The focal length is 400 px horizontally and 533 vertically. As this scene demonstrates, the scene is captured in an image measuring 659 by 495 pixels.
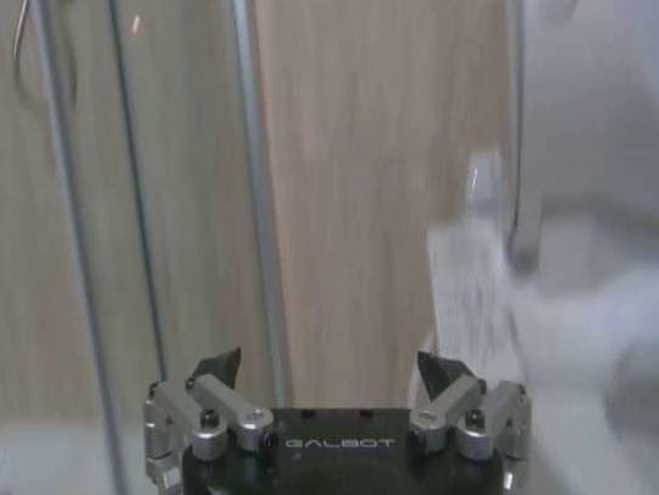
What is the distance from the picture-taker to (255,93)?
79.3cm

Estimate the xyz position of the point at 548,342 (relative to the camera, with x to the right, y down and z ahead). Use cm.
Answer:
(22.5, 7.3, 41.4)

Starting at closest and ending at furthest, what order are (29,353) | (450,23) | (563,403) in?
(563,403), (450,23), (29,353)

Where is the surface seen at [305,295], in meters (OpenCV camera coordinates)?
(-0.054, 0.077, 0.852)

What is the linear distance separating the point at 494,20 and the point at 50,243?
1060 millimetres

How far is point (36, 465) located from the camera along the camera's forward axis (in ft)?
2.982

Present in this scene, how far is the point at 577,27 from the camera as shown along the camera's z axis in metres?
0.389

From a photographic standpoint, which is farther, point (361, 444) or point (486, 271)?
point (486, 271)

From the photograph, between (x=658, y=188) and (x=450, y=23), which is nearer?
(x=658, y=188)

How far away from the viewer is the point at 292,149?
2.729 feet

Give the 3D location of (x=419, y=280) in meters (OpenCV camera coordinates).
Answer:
(0.179, 0.050, 0.806)

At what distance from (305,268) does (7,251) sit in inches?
30.81

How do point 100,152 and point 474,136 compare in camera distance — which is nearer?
point 100,152

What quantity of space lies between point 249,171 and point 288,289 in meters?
0.209

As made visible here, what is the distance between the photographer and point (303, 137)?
32.52 inches

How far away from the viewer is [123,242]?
0.434 metres

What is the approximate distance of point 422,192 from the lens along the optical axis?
792mm

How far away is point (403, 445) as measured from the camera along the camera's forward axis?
12.0cm

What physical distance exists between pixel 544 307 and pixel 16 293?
1.178m

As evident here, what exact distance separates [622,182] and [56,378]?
3.911 feet

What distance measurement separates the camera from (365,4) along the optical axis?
77.8 centimetres

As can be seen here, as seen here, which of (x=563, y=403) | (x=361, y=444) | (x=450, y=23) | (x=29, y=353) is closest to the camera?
(x=361, y=444)

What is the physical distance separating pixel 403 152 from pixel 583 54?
1.365ft
